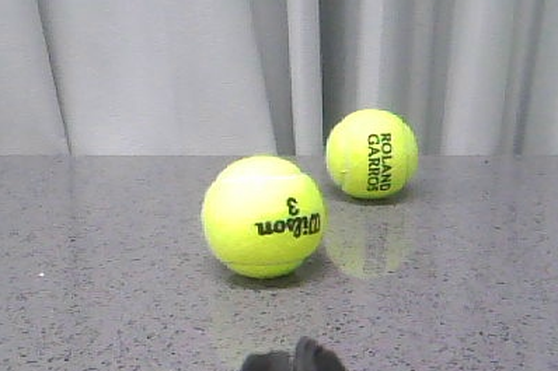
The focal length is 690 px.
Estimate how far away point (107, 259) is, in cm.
42.2
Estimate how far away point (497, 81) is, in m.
0.63
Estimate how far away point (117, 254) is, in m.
0.43
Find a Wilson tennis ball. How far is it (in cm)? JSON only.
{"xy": [262, 209], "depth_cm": 35.4}
